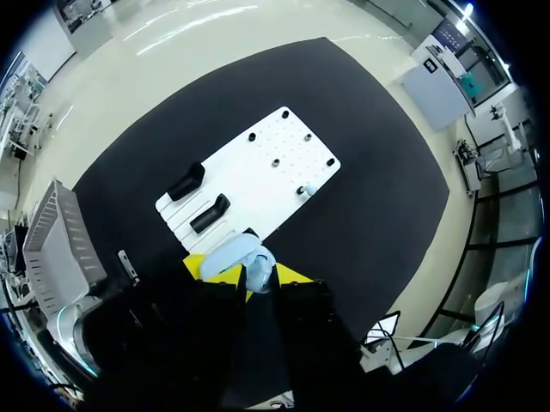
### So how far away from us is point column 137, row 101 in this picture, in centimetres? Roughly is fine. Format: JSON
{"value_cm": 103}

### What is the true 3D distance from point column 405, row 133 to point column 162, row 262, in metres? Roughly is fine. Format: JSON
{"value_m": 0.63}

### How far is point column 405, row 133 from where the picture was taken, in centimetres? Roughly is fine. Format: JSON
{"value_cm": 36}

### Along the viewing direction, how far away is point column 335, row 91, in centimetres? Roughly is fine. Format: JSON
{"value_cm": 35}

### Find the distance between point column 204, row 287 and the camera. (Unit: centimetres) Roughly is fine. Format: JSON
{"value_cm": 8}

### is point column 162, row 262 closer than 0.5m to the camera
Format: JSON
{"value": true}

